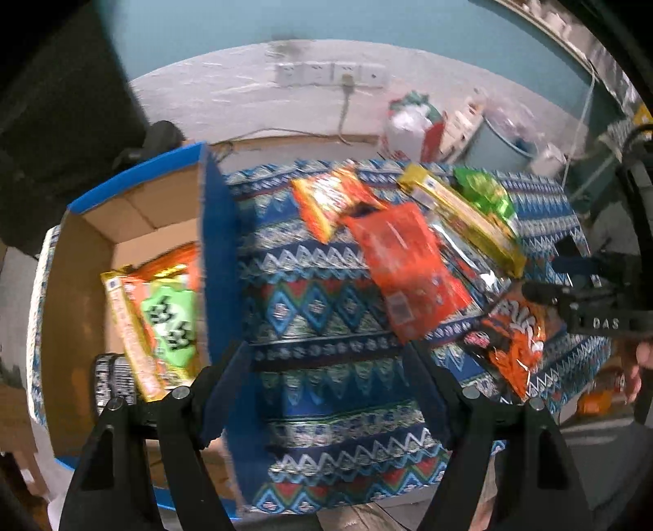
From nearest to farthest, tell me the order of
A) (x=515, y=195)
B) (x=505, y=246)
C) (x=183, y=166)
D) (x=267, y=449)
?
1. (x=267, y=449)
2. (x=183, y=166)
3. (x=505, y=246)
4. (x=515, y=195)

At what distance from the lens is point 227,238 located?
0.760ft

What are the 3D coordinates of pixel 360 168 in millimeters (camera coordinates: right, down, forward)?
(48, -143, 312)

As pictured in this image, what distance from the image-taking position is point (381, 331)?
25.2 centimetres

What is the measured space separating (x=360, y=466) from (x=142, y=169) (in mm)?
372

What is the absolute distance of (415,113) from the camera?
0.583 m

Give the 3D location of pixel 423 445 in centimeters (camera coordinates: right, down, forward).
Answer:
(10.2, 17.4, 20.0)

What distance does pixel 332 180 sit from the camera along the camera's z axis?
0.834ft

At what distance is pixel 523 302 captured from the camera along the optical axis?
9.08 inches

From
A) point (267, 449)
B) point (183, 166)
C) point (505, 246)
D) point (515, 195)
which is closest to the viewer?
point (267, 449)

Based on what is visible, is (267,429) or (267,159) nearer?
(267,429)

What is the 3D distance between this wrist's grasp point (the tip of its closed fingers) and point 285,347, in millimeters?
113

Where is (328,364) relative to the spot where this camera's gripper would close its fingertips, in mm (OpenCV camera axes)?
(3, 49, 96)

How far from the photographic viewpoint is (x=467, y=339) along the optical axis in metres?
0.235

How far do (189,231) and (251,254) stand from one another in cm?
10.1

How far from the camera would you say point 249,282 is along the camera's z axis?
262mm

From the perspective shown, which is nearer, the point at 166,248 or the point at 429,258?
the point at 429,258

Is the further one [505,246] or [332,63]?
[332,63]

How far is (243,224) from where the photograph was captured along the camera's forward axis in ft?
0.953

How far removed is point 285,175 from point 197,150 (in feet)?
0.406

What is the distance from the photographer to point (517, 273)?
0.920 feet

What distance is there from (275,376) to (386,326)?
0.405 ft

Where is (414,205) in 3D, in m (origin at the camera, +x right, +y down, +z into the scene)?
(0.114, -0.090, 0.299)

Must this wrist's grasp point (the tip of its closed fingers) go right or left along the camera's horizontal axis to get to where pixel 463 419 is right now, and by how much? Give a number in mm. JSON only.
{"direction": "right", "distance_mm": 44}

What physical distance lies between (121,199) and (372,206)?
30.6 cm

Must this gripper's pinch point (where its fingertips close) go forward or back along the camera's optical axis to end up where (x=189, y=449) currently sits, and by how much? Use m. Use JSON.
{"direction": "back", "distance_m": 0.084}

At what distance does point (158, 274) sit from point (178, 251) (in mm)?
26
